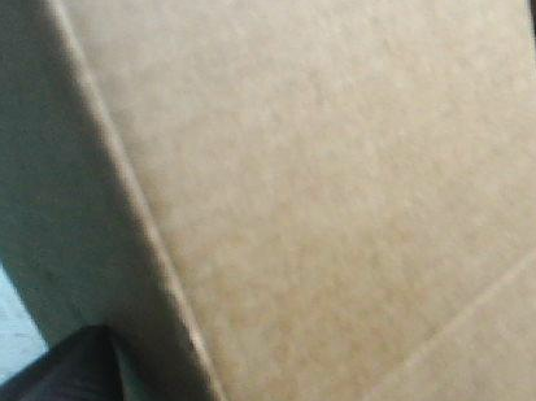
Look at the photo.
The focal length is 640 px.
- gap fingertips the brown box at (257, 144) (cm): 4.6
